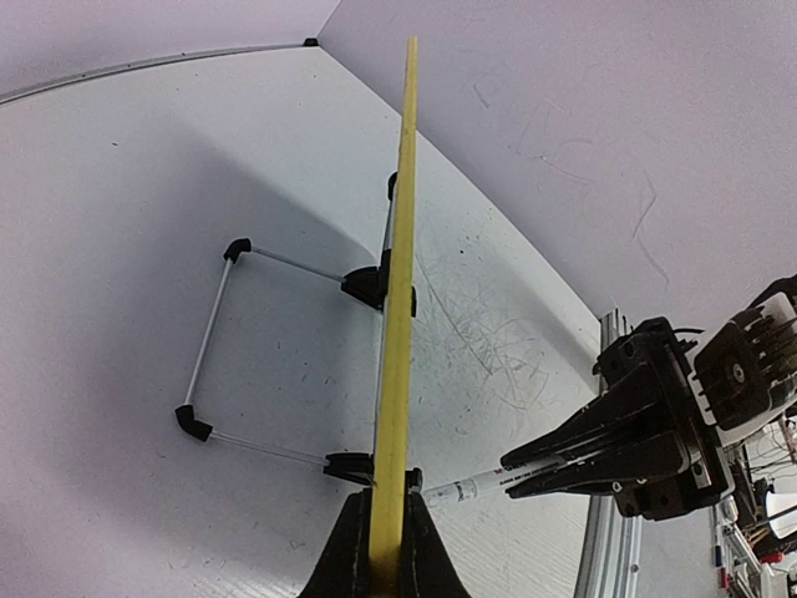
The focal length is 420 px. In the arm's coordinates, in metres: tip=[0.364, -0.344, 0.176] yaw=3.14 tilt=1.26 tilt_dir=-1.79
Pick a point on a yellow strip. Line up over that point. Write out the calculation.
Yellow strip: pixel (394, 404)
Where the gripper would land: (220, 552)
Gap right in the image ≈ -0.013 m (as if seen from straight overhead; perspective puts the point's pixel right of the landing spot)
Gap up in the image ≈ 0.016 m
Image right, in the arm's axes = (cos(yaw), sin(yaw)) = (cos(3.14), sin(3.14)) = (-1.000, 0.002)
Image up, in the arm's axes = (-sin(yaw), cos(yaw)) = (-0.002, -1.000)
Move = gap right × image right + gap up × image up = -0.013 × (-1.000, 0.002) + 0.016 × (-0.002, -1.000) = (0.013, -0.016) m
Target = tip + move = (0.364, -0.344) + (0.013, -0.016) = (0.377, -0.360) m
Distance to move = √(0.013² + (-0.016)²) = 0.021 m
Lined up to begin with (within 0.02 m)? 0.021 ≥ 0.02, so no
